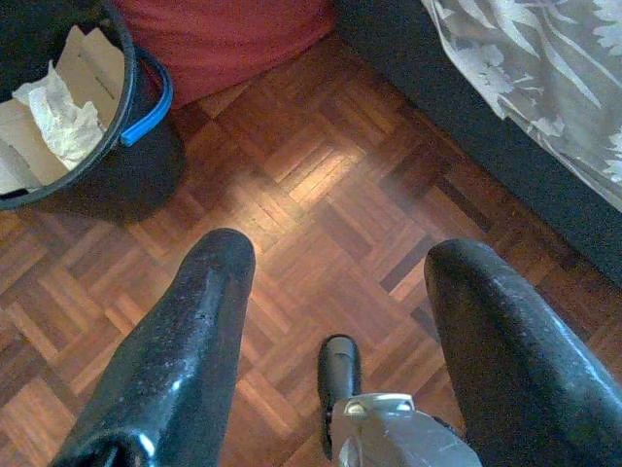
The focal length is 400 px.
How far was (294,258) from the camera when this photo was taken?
0.683 m

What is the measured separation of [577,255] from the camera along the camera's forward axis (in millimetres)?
668

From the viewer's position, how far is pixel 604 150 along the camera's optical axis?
17.32 inches

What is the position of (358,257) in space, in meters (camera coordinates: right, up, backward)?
(0.085, -0.048, -0.680)

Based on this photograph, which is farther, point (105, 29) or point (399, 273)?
point (399, 273)

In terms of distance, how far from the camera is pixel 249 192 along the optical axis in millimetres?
703

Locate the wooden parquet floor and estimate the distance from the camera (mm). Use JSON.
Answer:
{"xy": [321, 195], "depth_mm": 699}

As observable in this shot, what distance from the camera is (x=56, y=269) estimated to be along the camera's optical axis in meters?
0.697

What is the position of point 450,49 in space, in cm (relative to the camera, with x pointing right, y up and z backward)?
(17.8, 22.5, -49.3)

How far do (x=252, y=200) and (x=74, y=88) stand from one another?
30.7 cm

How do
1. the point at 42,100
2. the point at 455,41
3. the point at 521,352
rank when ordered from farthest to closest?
the point at 42,100, the point at 455,41, the point at 521,352

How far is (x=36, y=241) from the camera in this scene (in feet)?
2.314

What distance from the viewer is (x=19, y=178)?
52.1 centimetres

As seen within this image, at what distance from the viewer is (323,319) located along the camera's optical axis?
666 mm

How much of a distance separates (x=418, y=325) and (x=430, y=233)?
15.8cm

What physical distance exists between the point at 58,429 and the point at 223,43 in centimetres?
68.0

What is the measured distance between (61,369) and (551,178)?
827 mm

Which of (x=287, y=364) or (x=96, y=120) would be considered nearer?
(x=96, y=120)
